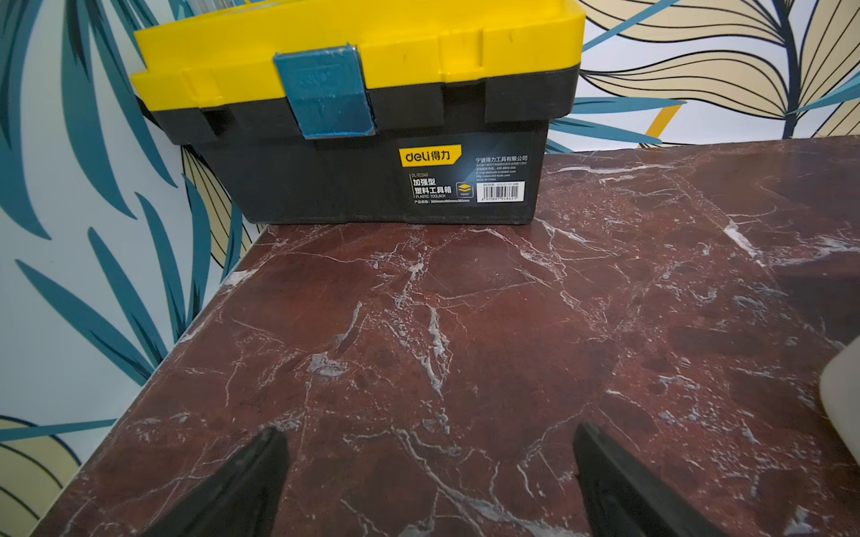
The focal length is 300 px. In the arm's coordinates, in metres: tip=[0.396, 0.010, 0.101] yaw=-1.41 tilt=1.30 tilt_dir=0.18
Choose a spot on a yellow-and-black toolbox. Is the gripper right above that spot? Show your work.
Yellow-and-black toolbox: at (372, 139)
Going straight down, the gripper lands at: (446, 508)
Gap right in the image ≈ -0.047 m
Gap up in the image ≈ 0.222 m
Image right, in the arm's axes = (cos(yaw), sin(yaw)) = (cos(-1.41), sin(-1.41)) = (0.160, -0.987)
Image up, in the arm's axes = (-sin(yaw), cos(yaw)) = (0.987, 0.160)
Move = gap right × image right + gap up × image up = -0.047 × (0.160, -0.987) + 0.222 × (0.987, 0.160) = (0.212, 0.082) m
Goal = tip + move = (0.396, 0.010) + (0.212, 0.082) = (0.608, 0.092) m
Length of the move = √(0.212² + 0.082²) = 0.227 m
Lined up (within 0.02 m)? 0.227 ≥ 0.02, so no
